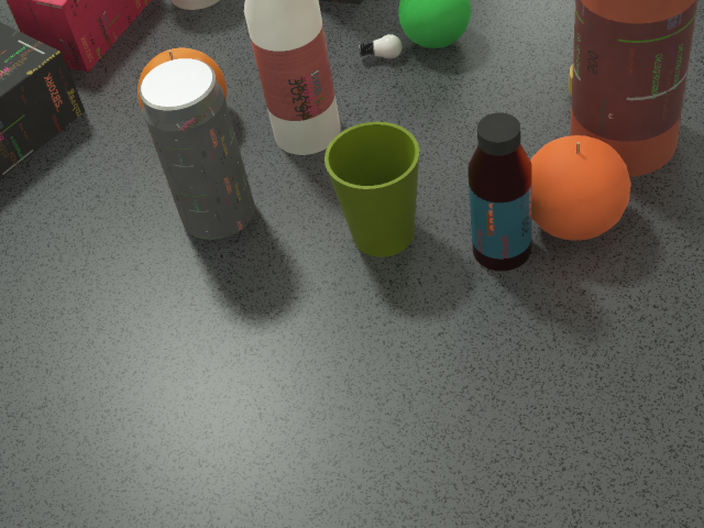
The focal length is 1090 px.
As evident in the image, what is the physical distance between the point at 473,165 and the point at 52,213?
1.261 feet

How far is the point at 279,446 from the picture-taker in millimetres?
763

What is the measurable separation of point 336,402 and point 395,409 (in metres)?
0.04

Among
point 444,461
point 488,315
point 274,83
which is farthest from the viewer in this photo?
point 274,83

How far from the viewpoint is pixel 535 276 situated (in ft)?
2.73

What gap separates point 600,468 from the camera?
0.72m

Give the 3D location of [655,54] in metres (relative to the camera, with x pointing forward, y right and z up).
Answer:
(0.791, 0.221, 0.153)

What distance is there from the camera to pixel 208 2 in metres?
1.10

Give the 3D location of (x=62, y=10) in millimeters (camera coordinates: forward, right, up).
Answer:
(1007, -269, 235)

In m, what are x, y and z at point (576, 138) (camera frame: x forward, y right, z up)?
(0.822, 0.170, 0.095)

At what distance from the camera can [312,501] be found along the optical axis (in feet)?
2.40

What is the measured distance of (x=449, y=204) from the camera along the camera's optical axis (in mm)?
892

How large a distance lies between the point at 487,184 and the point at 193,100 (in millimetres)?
221

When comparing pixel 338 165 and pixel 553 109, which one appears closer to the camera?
pixel 338 165

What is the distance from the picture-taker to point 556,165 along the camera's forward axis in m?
0.81

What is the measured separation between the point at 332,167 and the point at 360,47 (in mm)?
226

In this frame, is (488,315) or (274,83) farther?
(274,83)

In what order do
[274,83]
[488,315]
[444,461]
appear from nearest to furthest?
[444,461], [488,315], [274,83]

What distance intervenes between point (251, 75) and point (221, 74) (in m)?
0.07

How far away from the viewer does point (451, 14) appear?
975 mm

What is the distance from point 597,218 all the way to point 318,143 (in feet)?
0.86

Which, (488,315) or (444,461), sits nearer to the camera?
(444,461)

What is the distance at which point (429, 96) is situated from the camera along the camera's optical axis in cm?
98.0
